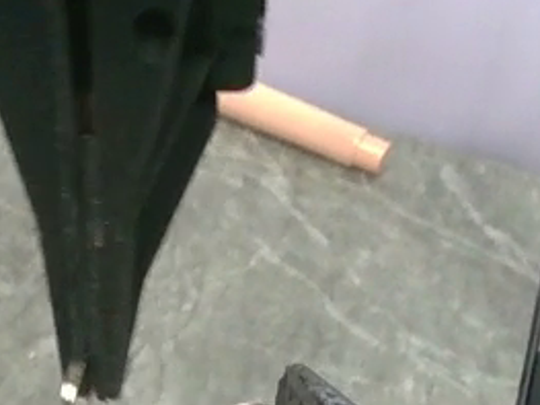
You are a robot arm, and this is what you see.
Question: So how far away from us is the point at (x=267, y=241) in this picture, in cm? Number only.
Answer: 60.3

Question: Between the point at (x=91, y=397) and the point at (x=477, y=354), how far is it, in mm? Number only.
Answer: 393

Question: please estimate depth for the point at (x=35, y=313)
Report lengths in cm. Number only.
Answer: 49.9

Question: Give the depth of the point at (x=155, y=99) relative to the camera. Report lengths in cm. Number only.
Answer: 16.8

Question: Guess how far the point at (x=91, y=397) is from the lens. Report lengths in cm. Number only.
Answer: 18.9

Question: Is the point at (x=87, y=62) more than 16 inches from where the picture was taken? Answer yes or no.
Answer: no

